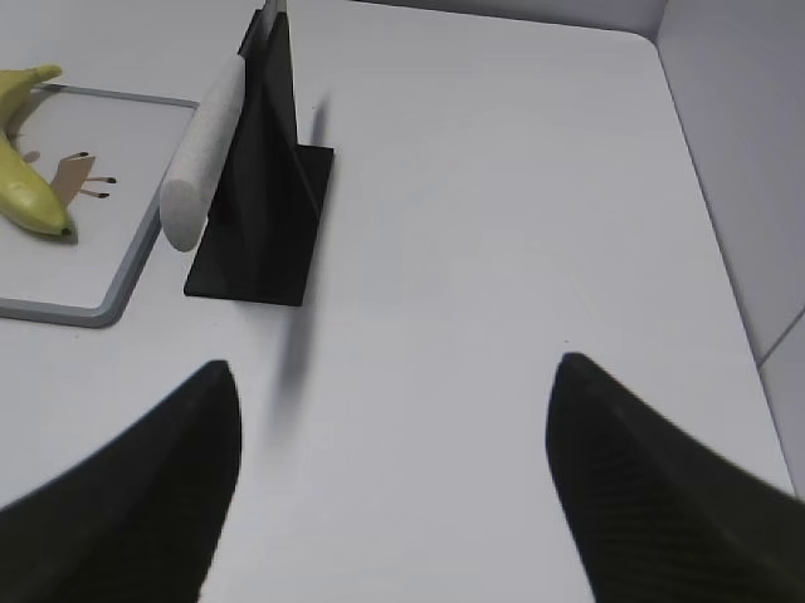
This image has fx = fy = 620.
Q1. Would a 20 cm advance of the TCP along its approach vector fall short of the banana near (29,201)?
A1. Yes.

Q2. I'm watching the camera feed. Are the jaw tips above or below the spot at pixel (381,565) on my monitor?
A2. Above.

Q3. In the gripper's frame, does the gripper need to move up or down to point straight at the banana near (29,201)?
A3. Down.

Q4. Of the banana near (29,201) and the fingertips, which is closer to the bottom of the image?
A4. The fingertips.

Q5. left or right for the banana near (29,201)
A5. Left.

